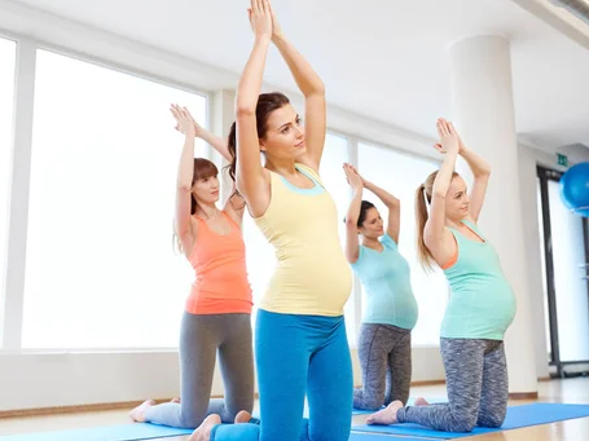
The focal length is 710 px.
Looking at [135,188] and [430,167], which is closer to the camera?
[135,188]

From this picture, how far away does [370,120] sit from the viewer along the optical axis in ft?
21.8

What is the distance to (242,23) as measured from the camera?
15.4 ft

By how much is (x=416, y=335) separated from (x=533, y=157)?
2.45m

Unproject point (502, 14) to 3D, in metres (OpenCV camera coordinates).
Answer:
(1.38, -1.36, 4.65)

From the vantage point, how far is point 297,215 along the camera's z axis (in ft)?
6.97

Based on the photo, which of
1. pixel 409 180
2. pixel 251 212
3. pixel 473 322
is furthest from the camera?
pixel 409 180

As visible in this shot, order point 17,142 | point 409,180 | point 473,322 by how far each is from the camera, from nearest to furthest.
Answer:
1. point 473,322
2. point 17,142
3. point 409,180

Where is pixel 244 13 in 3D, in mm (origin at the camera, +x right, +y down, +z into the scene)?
(-323, -1329, 4579)

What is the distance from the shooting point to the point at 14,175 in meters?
4.41

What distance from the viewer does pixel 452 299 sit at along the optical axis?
2.92m

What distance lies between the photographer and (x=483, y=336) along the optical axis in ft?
9.22

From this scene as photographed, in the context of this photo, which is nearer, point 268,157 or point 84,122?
point 268,157

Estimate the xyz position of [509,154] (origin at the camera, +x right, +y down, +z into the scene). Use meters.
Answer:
(1.48, -0.46, 4.83)

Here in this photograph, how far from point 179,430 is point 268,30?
192 centimetres

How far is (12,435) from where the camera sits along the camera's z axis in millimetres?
3153

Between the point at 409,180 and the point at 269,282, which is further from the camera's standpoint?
the point at 409,180

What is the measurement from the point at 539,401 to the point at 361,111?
123 inches

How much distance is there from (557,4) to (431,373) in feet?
13.0

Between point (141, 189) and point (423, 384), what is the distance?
3217 mm

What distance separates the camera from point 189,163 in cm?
298

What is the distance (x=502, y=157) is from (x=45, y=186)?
9.95ft

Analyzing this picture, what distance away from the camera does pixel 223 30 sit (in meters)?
4.79
